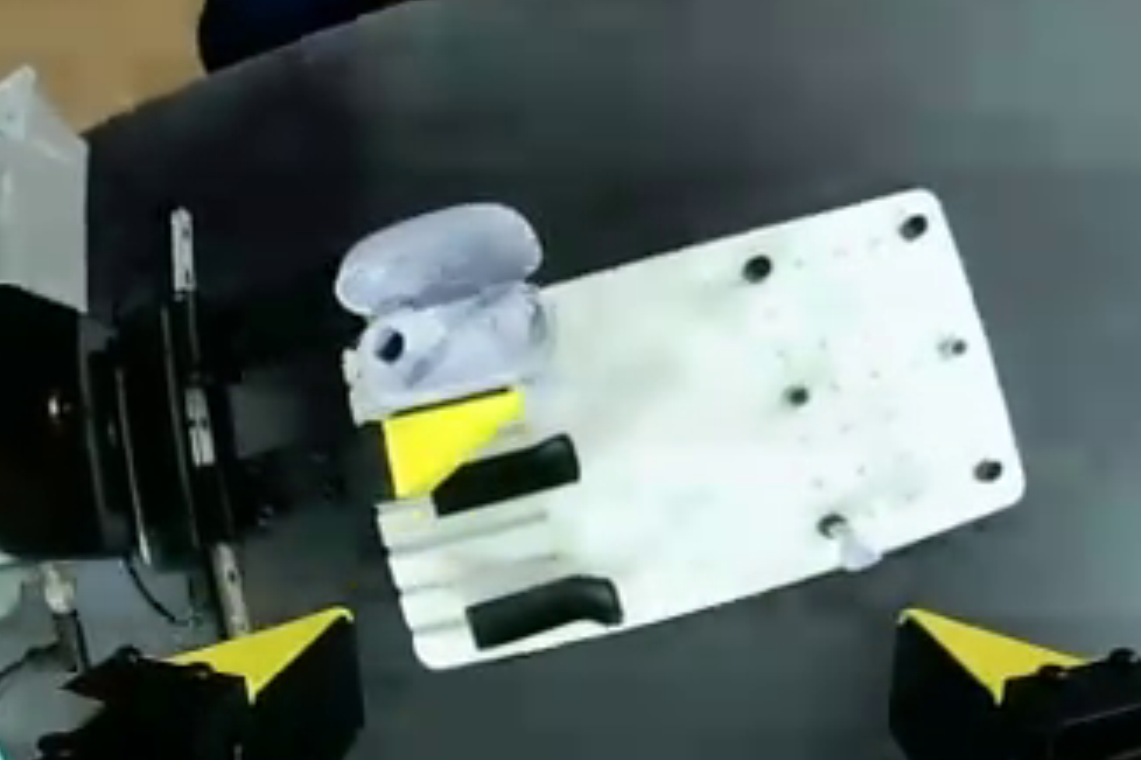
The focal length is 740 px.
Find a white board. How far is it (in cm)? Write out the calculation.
Pixel: (743, 411)
Endpoints: (635, 263), (731, 600)
Span in pixels = √((731 - 635)² + (600 - 263)²) = 350 px
True span ≈ 15.9 cm
Distance = focal length × true span / span in pixels = 740 × 15.9 / 350 = 33.6 cm
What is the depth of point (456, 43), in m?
0.362
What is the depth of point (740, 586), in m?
0.321
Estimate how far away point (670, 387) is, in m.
0.332
